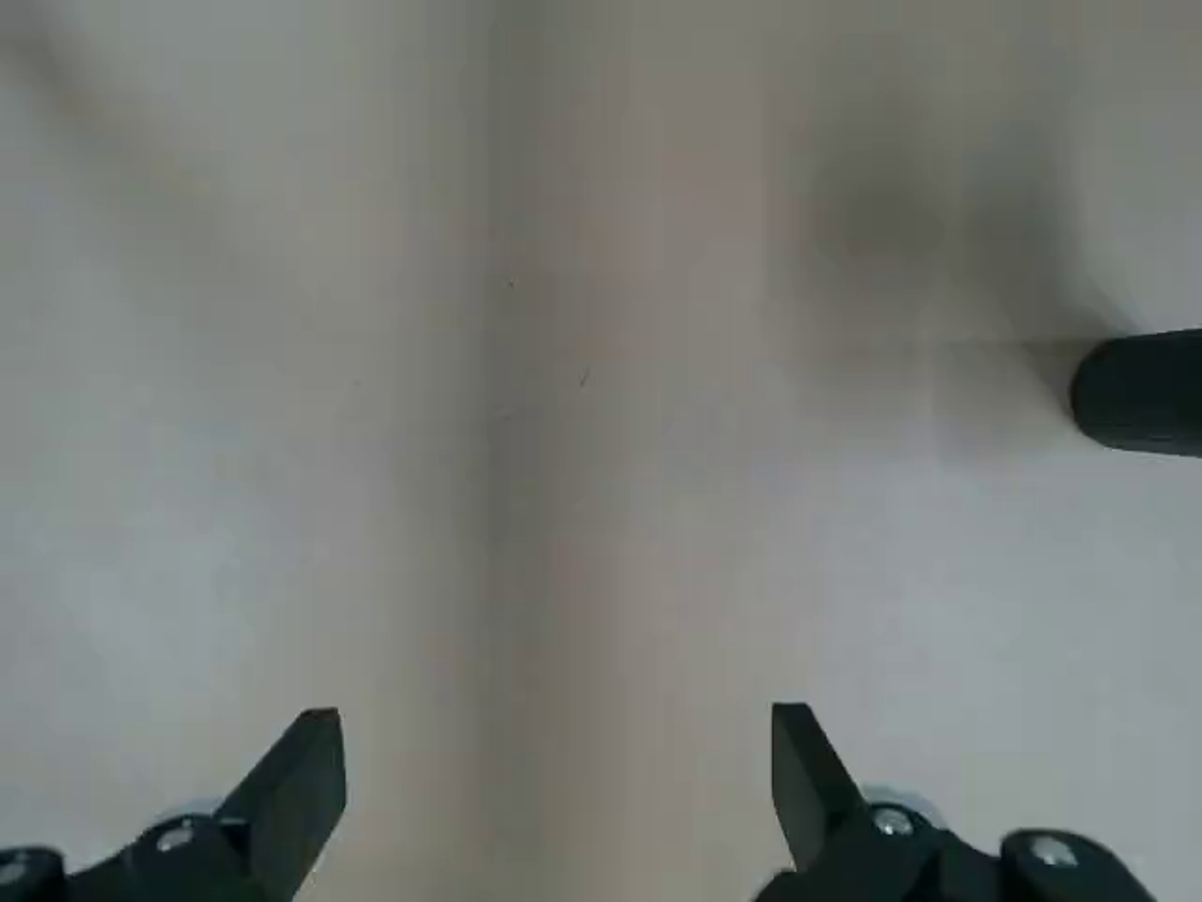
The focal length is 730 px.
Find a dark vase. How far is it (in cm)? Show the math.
Location: (1142, 393)
Edges: (1136, 337), (1136, 450)
Span in the image = 450 - 337 = 113 px
Physical span: about 8.5 cm
Depth = focal length * physical span / span in the image = 730 * 8.5 / 113 = 54.9 cm
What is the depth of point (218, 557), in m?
0.63
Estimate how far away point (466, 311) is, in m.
0.61
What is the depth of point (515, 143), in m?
0.60
